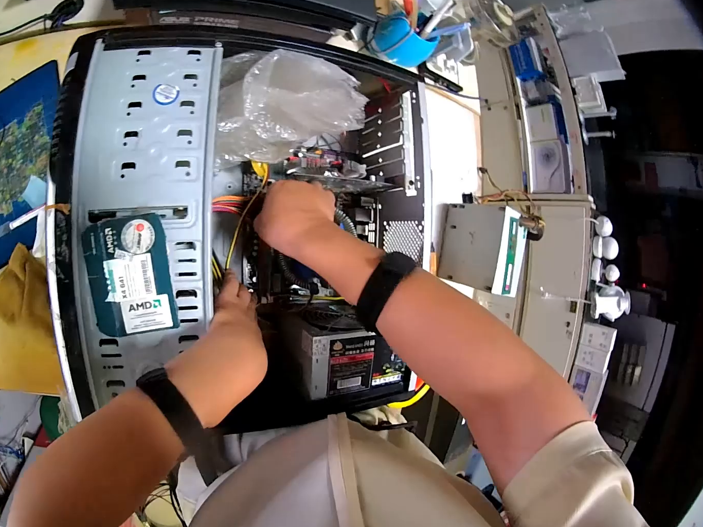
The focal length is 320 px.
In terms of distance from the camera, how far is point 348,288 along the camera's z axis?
24.7 cm

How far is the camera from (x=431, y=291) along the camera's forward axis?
23.6cm

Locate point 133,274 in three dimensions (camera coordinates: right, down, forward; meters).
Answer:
(-0.185, 0.007, 0.224)

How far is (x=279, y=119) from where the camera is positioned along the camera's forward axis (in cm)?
28.7

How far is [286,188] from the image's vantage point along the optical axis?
12.06 inches

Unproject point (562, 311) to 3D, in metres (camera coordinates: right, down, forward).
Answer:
(0.876, 0.166, 1.069)

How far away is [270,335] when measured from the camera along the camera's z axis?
37.0 cm

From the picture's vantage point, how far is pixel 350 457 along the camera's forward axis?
196 mm

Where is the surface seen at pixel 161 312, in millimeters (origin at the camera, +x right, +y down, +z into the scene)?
(-165, 42, 238)

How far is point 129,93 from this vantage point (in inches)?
7.98

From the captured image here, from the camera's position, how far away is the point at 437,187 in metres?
0.601

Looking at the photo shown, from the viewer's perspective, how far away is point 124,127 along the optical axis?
207mm
